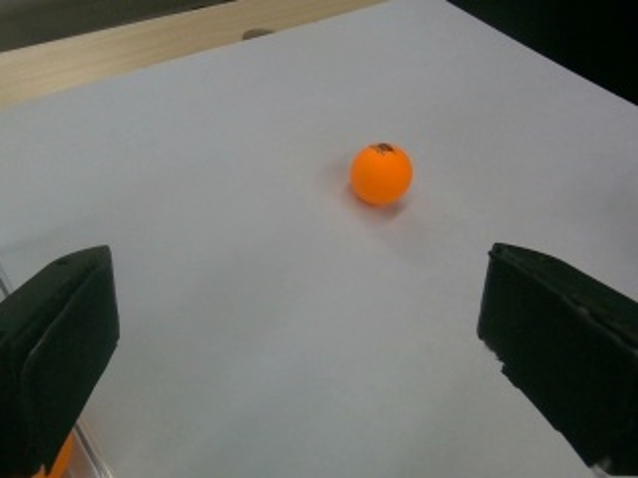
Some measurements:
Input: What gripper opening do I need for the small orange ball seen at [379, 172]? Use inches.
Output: 1.5 in
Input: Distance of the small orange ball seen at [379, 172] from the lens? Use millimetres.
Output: 270 mm
